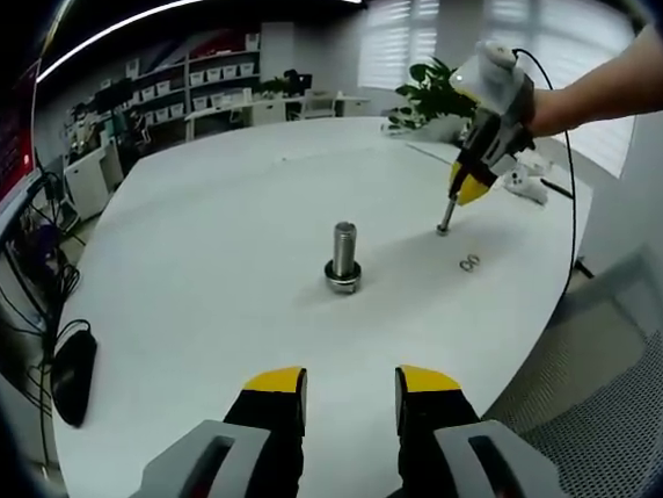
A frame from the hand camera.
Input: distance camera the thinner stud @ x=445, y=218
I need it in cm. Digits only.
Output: 31.2
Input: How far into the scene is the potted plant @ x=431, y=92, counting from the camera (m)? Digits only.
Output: 0.746
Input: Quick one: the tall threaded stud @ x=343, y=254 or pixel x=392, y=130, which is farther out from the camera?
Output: pixel x=392, y=130
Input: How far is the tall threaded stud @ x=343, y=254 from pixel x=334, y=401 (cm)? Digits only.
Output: 12.4
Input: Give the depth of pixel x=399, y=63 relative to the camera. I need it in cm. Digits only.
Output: 303.7
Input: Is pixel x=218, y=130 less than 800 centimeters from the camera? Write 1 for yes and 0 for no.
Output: 1
